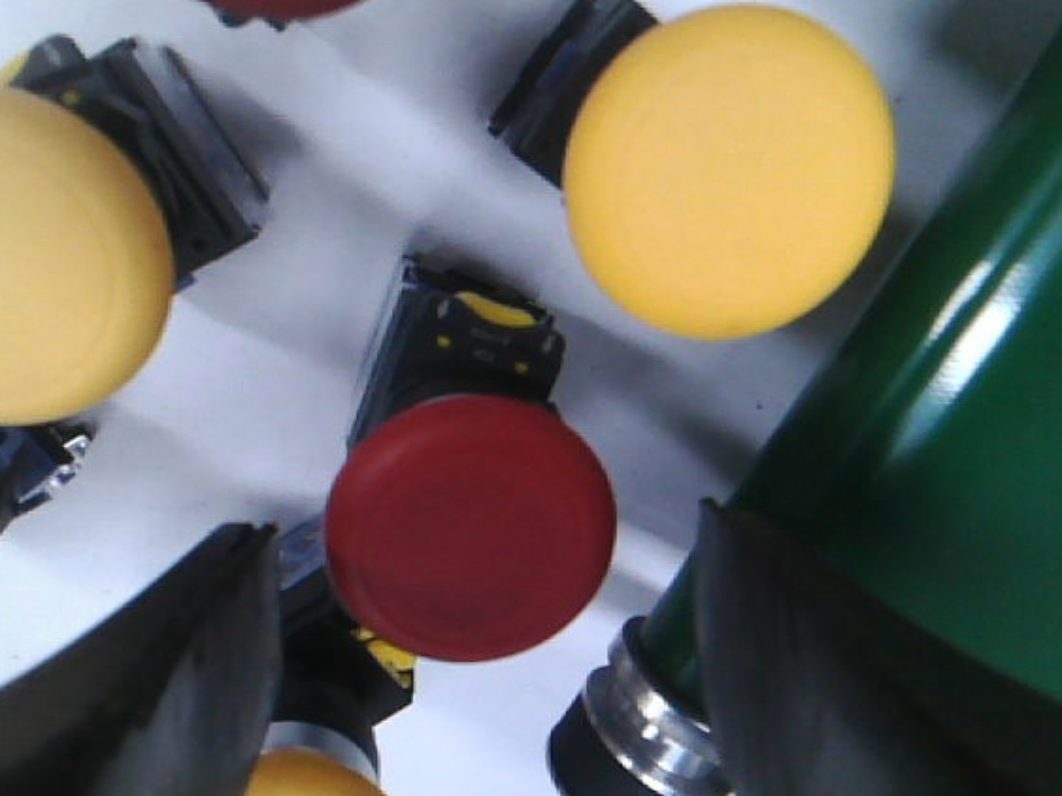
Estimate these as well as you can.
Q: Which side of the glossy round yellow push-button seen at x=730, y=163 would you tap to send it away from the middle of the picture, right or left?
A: left
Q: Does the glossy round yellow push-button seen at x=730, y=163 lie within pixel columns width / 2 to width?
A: yes
